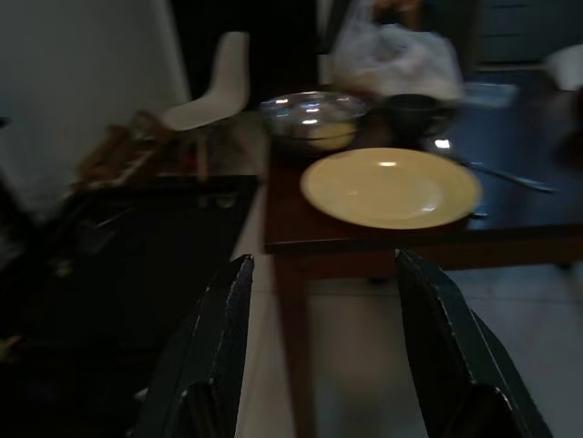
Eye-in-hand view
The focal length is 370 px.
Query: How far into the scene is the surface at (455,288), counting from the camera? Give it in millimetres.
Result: Maybe 86 millimeters.
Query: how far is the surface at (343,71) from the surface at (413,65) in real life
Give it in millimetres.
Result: Looks like 128 millimeters.
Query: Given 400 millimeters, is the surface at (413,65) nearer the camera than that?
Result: nope
